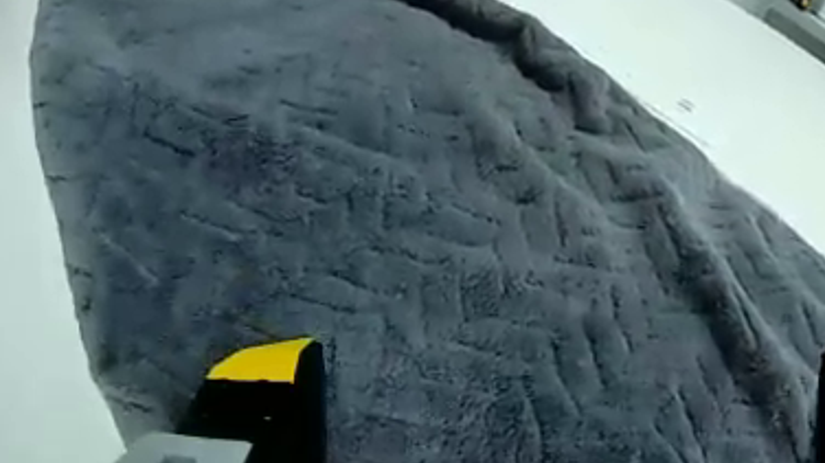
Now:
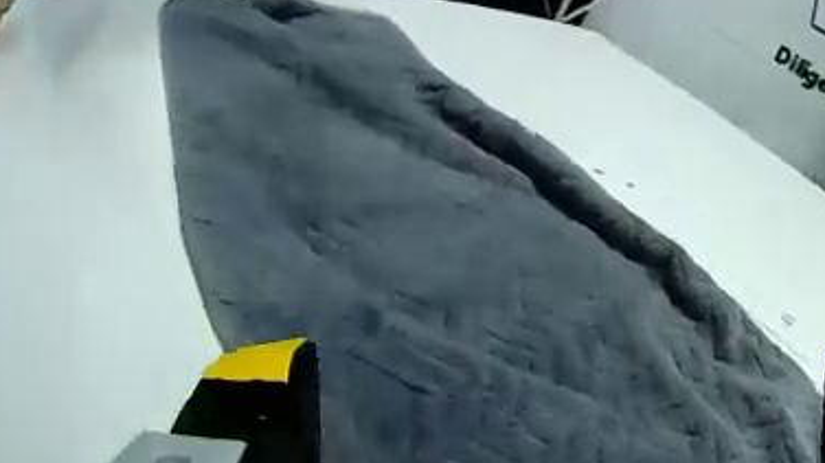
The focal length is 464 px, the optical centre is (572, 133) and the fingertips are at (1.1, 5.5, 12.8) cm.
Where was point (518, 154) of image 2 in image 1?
out of view
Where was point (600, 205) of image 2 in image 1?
out of view
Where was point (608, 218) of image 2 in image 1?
out of view
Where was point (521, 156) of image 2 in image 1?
out of view
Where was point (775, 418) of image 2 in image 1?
[649, 190]
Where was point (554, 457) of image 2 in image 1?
[329, 224]
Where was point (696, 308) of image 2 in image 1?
[551, 77]
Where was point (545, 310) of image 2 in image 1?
[348, 75]
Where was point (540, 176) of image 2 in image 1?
out of view
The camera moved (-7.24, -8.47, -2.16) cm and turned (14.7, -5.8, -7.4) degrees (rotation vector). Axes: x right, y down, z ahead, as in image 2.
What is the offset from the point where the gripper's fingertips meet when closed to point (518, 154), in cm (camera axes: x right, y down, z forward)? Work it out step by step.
Same point in image 1: out of view, so can't triangulate
Depth by eye ≈ 36.1 cm
Right of the camera = (x - centre x) × depth / focal length = (518 - 572) × 36.1 / 464 = -4.2 cm
Down from the camera = (y - centre y) × depth / focal length = (154 - 133) × 36.1 / 464 = 1.6 cm
Offset = (right, down, depth) - fingertips = (-4.2, 1.6, 36.1) - (1.1, 5.5, 12.8) = (-5.3, -3.9, 23.3) cm
Between the fingers? no
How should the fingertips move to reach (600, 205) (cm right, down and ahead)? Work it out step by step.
Same point in image 1: out of view, so can't triangulate
Depth by eye ≈ 34.5 cm
Right of the camera = (x - centre x) × depth / focal length = (600 - 572) × 34.5 / 464 = 2.1 cm
Down from the camera = (y - centre y) × depth / focal length = (205 - 133) × 34.5 / 464 = 5.4 cm
Offset = (right, down, depth) - fingertips = (2.1, 5.4, 34.5) - (1.1, 5.5, 12.8) = (1.0, -0.1, 21.7) cm
Between the fingers? no
